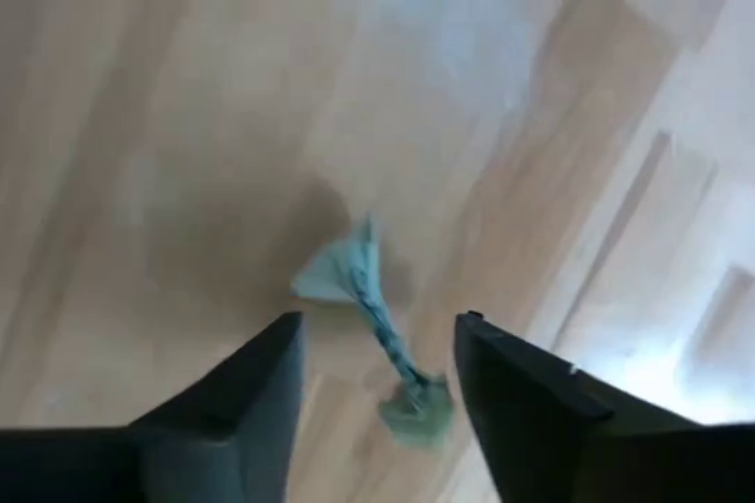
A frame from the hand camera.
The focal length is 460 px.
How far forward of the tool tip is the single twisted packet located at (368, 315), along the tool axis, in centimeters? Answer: 0.7
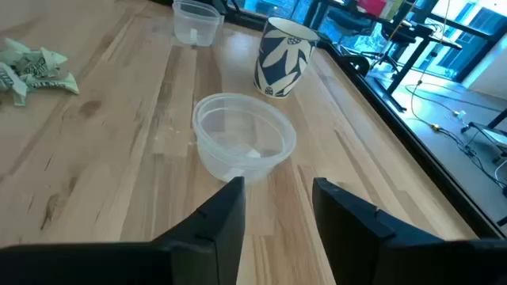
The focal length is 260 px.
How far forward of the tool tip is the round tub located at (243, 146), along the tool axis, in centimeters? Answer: 19.7
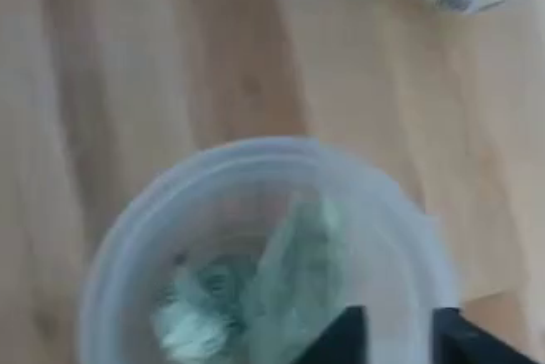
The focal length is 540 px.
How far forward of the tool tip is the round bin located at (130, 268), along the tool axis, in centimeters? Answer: 3.1
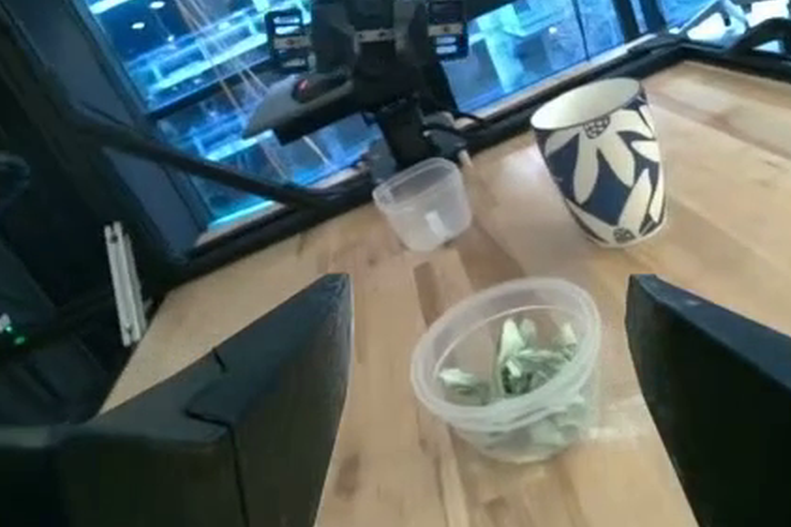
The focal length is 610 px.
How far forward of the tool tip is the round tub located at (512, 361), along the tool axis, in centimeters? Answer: 17.7
